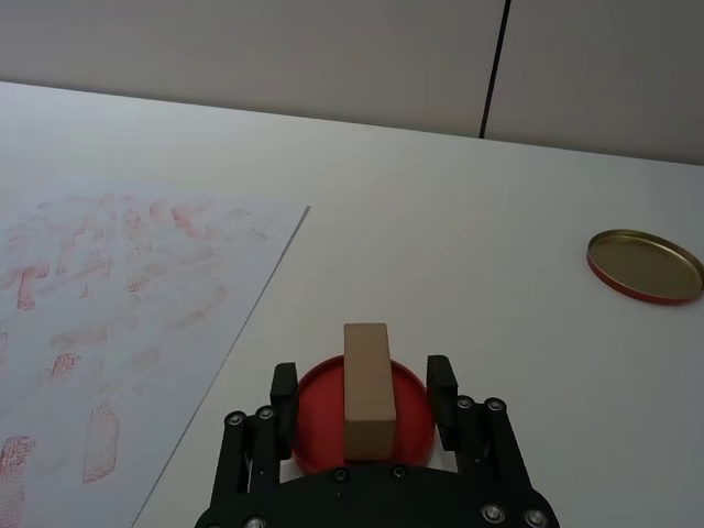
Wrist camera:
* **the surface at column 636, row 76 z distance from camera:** 34.1 centimetres.
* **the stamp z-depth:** 15.7 centimetres.
